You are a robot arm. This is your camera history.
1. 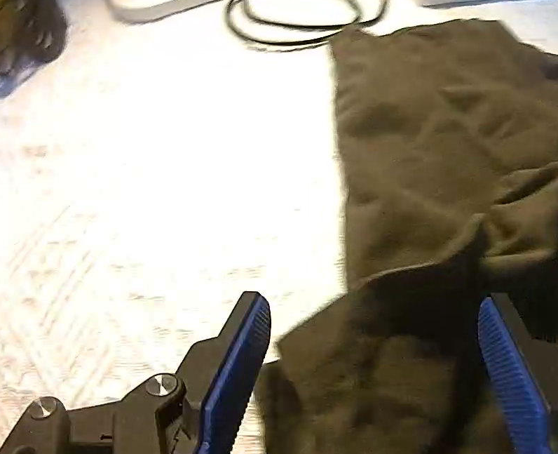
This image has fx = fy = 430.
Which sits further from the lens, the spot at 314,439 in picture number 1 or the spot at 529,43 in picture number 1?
Looks like the spot at 529,43 in picture number 1.
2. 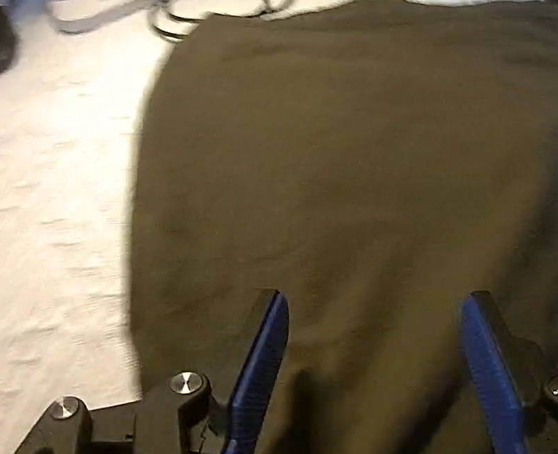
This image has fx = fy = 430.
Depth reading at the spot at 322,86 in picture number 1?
22.3 cm or so.
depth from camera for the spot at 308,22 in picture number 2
Looks like 25.7 cm.
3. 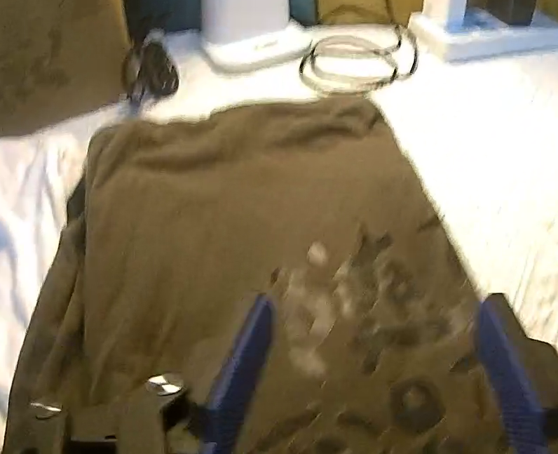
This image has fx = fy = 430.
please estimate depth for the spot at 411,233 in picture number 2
I'd say 16.6 cm.
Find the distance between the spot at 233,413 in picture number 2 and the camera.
The depth is 7.8 cm.
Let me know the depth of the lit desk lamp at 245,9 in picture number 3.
About 38.0 cm.
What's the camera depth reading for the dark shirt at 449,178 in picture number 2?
It's about 17.8 cm away.
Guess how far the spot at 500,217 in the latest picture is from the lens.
It's roughly 24.8 cm from the lens.
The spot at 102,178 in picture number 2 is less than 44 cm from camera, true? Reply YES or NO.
YES
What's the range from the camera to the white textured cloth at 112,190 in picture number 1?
Around 19.1 cm.
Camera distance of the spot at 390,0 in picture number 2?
About 27.0 cm from the camera.
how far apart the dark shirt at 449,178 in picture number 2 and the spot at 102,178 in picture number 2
I'd say 16.6 cm.
